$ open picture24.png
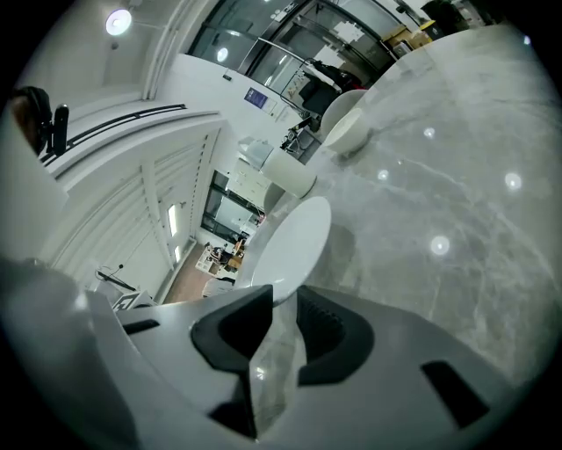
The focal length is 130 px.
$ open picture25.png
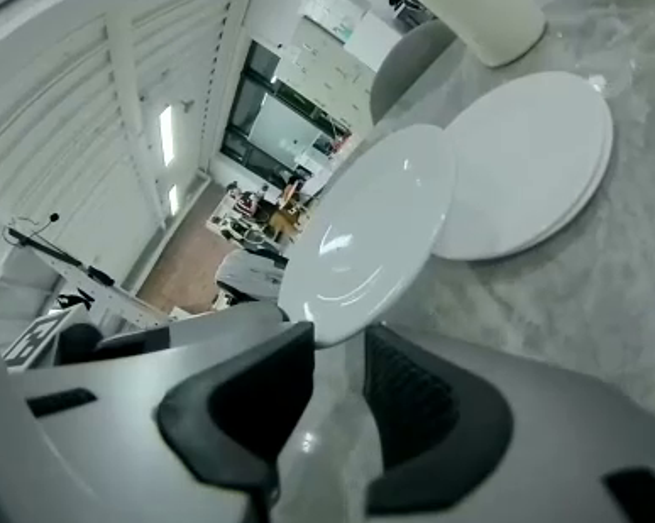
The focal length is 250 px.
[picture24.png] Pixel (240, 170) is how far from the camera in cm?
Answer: 286 cm
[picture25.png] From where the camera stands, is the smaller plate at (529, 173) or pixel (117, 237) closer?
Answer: The smaller plate at (529, 173)
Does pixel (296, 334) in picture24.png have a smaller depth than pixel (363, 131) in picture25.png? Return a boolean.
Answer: True
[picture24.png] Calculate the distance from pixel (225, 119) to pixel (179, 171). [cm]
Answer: 157 cm
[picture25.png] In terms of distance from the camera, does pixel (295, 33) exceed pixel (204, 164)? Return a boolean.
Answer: False
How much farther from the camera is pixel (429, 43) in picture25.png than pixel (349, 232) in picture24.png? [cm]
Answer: 18 cm
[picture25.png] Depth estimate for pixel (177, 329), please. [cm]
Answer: 13 cm
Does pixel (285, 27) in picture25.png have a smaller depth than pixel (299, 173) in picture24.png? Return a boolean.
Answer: False
